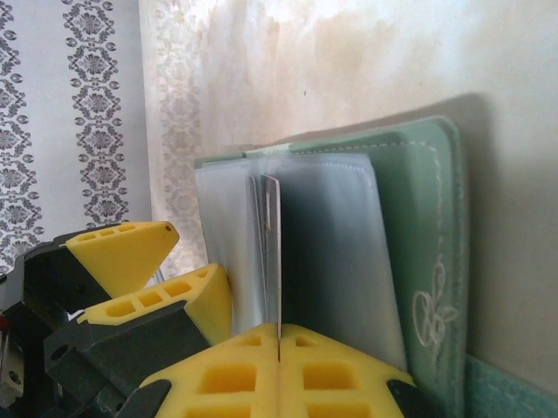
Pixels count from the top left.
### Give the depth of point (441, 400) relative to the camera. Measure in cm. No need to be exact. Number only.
7

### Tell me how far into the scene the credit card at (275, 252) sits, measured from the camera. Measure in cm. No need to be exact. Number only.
10

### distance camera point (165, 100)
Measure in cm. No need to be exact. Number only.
35

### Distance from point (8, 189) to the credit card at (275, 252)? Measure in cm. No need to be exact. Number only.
60

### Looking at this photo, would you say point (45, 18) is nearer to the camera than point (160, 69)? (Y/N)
N

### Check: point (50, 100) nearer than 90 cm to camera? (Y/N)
Y

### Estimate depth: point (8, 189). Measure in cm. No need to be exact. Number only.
53

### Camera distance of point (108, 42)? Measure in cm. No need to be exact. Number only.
54

